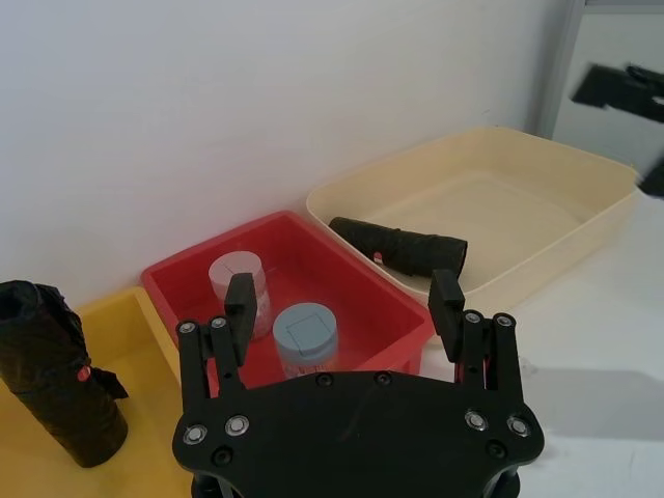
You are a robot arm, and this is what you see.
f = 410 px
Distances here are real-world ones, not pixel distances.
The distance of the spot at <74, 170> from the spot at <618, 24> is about 83.7cm.
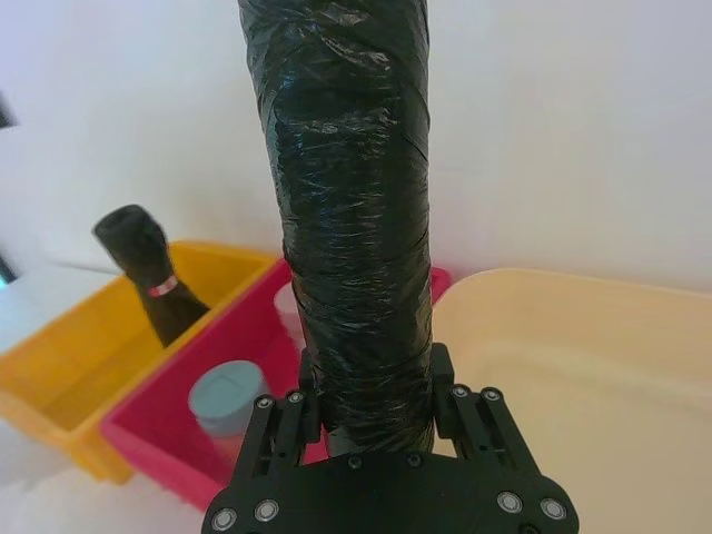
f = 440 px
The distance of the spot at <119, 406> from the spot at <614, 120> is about 38.7cm.
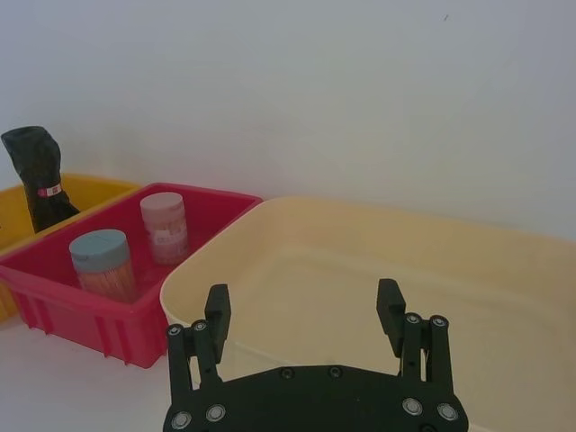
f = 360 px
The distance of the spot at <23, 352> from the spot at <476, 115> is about 49.1cm.
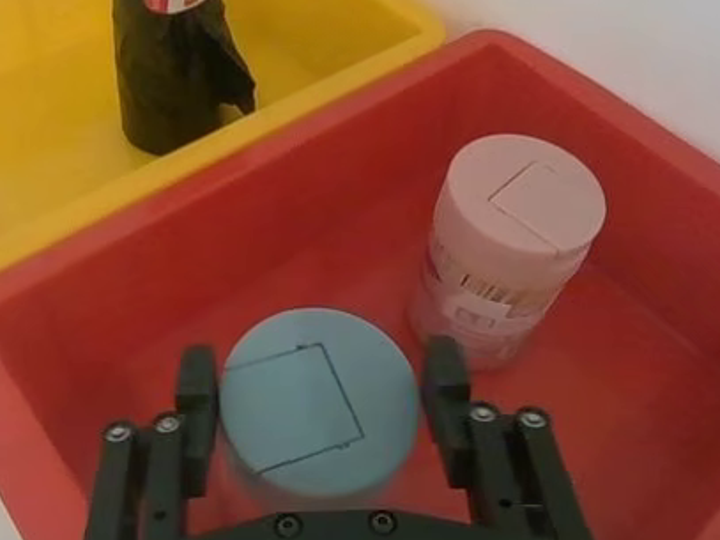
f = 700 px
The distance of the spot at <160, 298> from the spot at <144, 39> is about 10.2cm.
